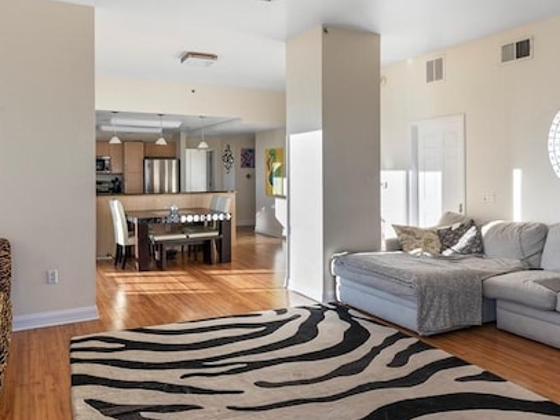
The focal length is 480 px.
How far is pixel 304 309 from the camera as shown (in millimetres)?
4669

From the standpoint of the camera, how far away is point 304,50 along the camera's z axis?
16.5 ft

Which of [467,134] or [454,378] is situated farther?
[467,134]

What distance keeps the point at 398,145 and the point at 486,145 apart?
142cm

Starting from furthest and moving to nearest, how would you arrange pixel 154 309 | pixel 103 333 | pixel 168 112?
1. pixel 168 112
2. pixel 154 309
3. pixel 103 333

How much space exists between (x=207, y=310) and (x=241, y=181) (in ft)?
24.0

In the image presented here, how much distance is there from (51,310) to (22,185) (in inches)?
43.4

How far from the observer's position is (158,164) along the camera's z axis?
1151 cm

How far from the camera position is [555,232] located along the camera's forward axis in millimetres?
4364

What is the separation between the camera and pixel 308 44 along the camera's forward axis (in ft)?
16.2

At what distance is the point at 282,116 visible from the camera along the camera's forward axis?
894 cm

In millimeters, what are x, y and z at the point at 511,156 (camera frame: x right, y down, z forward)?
(2444, -571, 4925)

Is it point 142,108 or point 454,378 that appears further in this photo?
point 142,108

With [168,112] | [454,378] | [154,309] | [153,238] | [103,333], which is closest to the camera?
[454,378]

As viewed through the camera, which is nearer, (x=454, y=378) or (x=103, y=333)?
(x=454, y=378)

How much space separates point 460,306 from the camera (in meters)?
4.00

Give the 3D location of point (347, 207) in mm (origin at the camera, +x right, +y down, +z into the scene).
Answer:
(715, -37, 5015)

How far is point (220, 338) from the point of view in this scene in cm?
389

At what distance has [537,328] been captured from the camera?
3.73 metres

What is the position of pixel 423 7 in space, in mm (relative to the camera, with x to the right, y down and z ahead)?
(1324, -1872, 4234)

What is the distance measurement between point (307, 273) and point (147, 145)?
24.7 feet

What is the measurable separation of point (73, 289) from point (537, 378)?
3.71 meters

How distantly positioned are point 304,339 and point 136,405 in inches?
57.1
